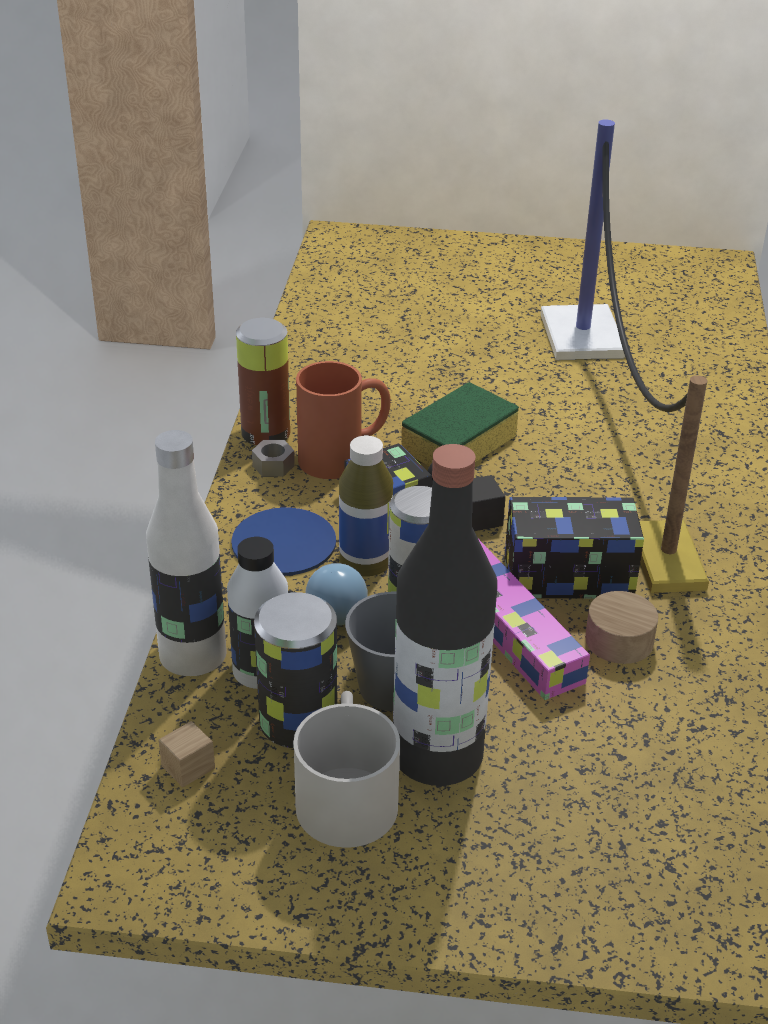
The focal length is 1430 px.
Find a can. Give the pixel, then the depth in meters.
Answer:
[263, 380], 1.478 meters

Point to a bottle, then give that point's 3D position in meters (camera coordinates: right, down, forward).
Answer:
[444, 633], at (0.045, 0.090, 1.058)

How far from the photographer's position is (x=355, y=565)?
1.36m

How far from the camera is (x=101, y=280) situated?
124.47 inches

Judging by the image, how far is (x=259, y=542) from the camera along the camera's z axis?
118.6cm

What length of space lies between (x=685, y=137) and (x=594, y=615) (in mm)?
825

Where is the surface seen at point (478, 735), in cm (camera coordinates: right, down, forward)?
(7.6, 17.9, 114.5)

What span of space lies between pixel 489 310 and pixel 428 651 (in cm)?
79.7

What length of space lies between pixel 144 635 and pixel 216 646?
1.26 m

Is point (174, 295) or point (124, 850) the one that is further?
point (174, 295)

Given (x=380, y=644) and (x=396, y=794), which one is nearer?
(x=396, y=794)

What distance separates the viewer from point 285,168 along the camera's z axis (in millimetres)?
4025

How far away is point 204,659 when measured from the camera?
4.094 ft

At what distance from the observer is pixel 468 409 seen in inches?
60.19

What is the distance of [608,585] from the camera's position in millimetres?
1336

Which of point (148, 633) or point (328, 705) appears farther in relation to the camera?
point (148, 633)

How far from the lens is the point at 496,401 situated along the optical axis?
1.54 meters

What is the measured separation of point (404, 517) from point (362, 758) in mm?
210

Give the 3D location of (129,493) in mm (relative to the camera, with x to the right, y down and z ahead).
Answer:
(-500, -36, 2804)
